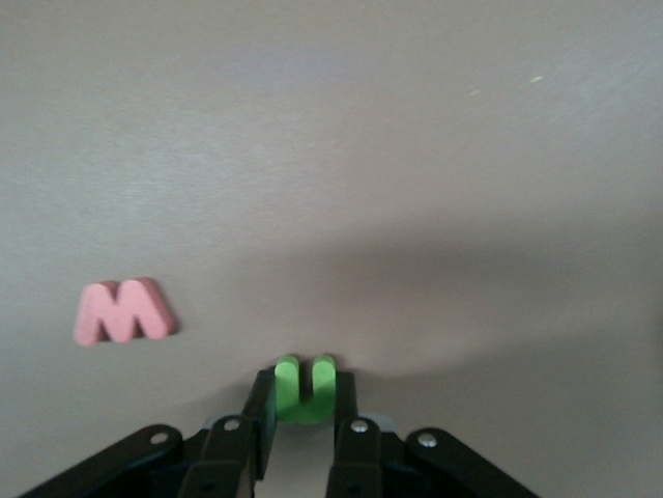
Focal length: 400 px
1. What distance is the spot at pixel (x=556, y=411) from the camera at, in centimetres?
The estimated depth of the spot at pixel (x=556, y=411) from the camera is 16.1 cm.
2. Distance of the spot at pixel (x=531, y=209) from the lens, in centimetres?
The depth at the spot at pixel (x=531, y=209) is 15.5 cm.
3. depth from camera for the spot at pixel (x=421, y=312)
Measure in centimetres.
Seen from the camera, the spot at pixel (x=421, y=312) lies at a depth of 15.9 cm.
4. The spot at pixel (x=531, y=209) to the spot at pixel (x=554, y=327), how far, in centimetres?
The actual distance between the spot at pixel (x=531, y=209) and the spot at pixel (x=554, y=327) is close to 4.8 cm.
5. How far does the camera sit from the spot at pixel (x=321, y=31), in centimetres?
The spot at pixel (x=321, y=31) is at a depth of 15.1 cm.
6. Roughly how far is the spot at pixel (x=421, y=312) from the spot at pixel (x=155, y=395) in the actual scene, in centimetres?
The estimated distance from the spot at pixel (x=155, y=395) to the spot at pixel (x=421, y=312) is 11.3 cm.
